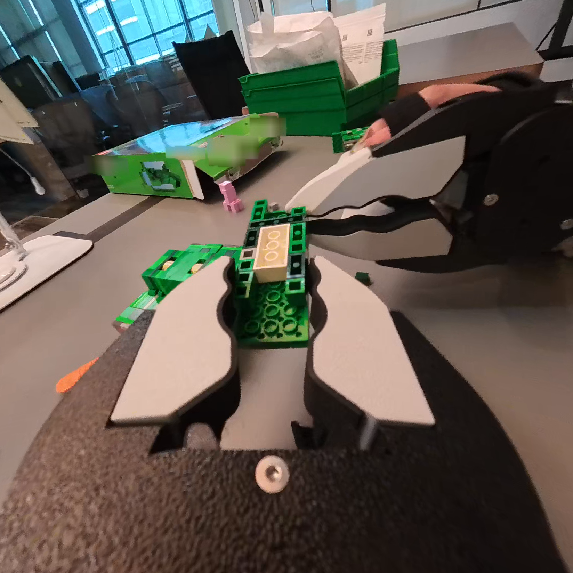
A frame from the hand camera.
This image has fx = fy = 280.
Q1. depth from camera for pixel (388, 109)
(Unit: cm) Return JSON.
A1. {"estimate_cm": 15.4}

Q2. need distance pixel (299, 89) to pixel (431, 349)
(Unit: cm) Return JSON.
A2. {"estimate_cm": 63.4}

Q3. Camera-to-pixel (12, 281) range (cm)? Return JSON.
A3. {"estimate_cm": 33.8}

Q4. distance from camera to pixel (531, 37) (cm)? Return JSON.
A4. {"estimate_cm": 282.0}

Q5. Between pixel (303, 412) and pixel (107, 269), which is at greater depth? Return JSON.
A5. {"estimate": "pixel (107, 269)"}

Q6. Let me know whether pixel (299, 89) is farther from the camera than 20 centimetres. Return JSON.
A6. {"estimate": true}

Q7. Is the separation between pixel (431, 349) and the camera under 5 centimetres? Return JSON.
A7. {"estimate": false}

